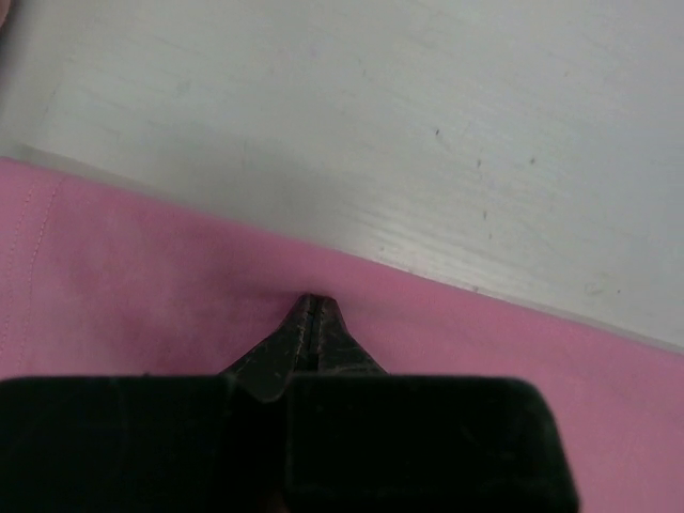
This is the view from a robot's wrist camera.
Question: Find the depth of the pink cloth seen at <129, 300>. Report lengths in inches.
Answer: 6 inches

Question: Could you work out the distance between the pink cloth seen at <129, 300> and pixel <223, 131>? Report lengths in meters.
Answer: 0.07 meters

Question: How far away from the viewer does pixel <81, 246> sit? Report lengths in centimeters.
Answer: 15 centimeters

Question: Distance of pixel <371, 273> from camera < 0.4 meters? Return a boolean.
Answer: True

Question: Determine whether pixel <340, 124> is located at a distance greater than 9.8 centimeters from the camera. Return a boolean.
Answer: True

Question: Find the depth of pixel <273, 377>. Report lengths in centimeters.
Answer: 8 centimeters

